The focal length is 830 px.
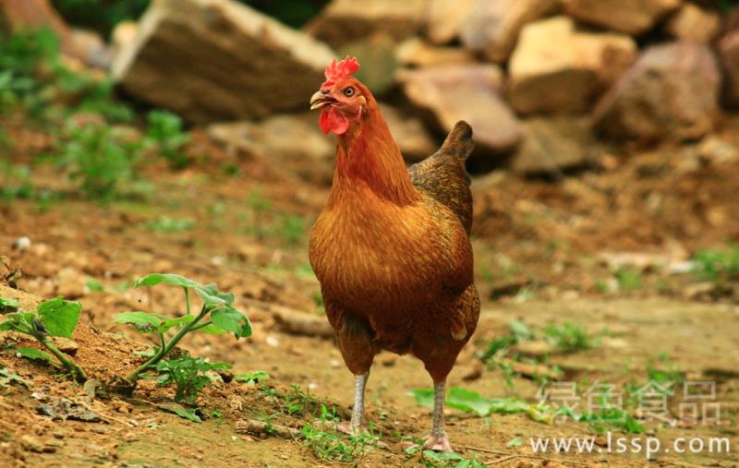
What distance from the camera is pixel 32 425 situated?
2471mm

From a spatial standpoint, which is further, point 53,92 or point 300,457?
point 53,92

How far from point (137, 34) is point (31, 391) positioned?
8813 mm

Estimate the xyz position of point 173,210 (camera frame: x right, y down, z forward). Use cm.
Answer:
(-190, -23, 799)

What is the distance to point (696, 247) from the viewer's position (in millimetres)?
8531

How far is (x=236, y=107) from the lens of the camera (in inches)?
430

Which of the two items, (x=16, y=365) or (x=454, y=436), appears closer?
(x=16, y=365)

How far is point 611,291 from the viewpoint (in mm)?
7250

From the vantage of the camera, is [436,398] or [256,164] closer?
[436,398]

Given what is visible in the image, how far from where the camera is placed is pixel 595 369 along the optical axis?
5.07m

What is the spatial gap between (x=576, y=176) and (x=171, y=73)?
5441mm

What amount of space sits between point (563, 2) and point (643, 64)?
4.85ft

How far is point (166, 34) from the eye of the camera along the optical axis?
1022cm

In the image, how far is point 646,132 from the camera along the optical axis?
10898 mm

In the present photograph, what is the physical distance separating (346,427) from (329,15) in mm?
9717

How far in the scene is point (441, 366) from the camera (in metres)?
3.51

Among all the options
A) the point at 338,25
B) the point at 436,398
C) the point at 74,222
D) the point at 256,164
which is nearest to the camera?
the point at 436,398

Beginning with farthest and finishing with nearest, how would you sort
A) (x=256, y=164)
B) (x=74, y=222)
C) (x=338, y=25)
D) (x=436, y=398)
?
1. (x=338, y=25)
2. (x=256, y=164)
3. (x=74, y=222)
4. (x=436, y=398)

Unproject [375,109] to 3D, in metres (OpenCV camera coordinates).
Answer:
(0.02, -0.50, 3.30)

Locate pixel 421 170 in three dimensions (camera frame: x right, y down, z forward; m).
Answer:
(0.26, -0.32, 4.11)

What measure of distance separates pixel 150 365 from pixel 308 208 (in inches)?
246

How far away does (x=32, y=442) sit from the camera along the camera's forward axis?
7.77 feet

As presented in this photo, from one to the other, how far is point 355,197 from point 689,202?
7546 millimetres
